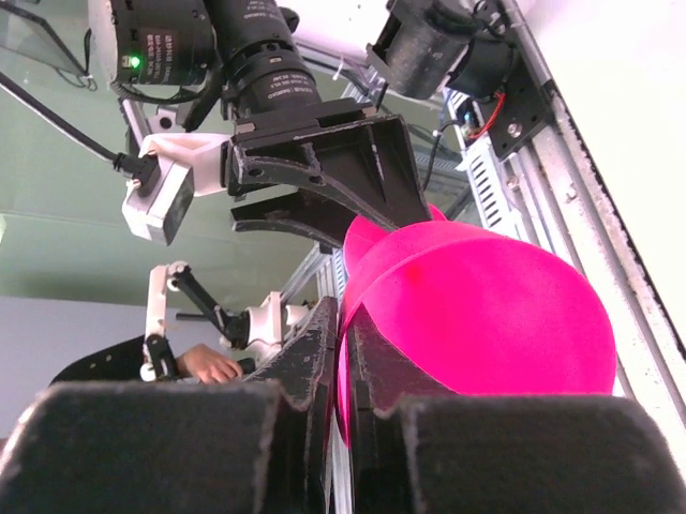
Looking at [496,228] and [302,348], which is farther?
[496,228]

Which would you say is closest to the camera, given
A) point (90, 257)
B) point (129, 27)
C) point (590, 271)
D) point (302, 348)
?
point (302, 348)

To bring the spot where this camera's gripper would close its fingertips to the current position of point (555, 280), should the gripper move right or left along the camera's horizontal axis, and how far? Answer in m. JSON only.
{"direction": "right", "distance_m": 0.073}

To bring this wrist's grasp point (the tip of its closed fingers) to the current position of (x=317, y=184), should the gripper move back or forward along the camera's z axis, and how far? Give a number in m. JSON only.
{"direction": "forward", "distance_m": 0.077}

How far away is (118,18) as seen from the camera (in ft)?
0.706

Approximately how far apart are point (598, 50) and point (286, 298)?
2.580 feet

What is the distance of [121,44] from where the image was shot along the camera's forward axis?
220 millimetres

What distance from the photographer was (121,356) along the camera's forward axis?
40.50 inches

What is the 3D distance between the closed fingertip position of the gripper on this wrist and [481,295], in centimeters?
5.8

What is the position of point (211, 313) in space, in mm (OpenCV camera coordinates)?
(-293, 123, 909)

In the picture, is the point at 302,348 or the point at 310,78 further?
the point at 310,78

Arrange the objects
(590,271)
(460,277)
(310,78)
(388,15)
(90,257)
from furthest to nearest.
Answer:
(90,257)
(388,15)
(590,271)
(310,78)
(460,277)

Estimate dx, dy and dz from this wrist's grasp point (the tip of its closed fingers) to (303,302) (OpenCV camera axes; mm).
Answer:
(-95, 87, 804)

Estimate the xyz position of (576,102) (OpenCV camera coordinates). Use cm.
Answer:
(20.8, -14.0, 37.6)

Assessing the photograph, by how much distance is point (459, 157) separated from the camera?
524 millimetres

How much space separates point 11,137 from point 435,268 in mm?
1238

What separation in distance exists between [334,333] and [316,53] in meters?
0.749

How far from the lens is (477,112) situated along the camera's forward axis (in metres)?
0.491

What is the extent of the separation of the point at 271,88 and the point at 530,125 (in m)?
0.279

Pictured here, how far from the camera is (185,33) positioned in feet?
0.774

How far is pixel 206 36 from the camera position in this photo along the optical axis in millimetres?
243

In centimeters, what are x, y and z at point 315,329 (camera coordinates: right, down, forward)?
(-0.8, 1.9, 11.0)

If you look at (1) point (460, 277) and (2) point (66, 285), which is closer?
(1) point (460, 277)

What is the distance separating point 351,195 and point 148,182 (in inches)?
4.32

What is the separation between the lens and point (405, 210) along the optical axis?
0.796ft

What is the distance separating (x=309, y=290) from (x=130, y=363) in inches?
19.32

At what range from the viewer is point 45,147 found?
105.7cm
